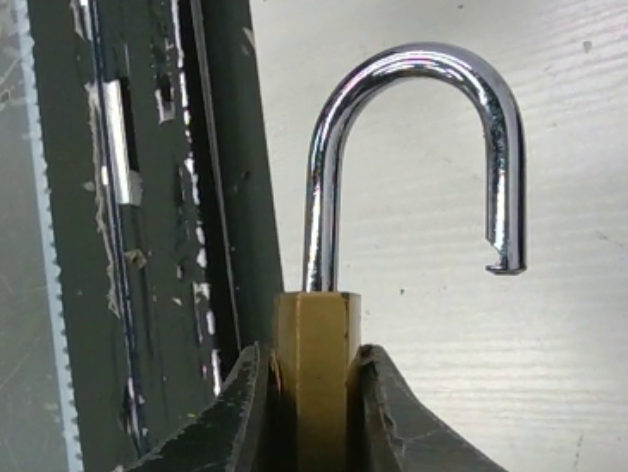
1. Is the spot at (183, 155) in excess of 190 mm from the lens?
yes
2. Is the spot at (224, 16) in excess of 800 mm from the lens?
no
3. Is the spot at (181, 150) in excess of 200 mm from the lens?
yes
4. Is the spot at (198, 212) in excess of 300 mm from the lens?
yes
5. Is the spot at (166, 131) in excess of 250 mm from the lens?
yes
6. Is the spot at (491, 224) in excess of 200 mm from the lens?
no
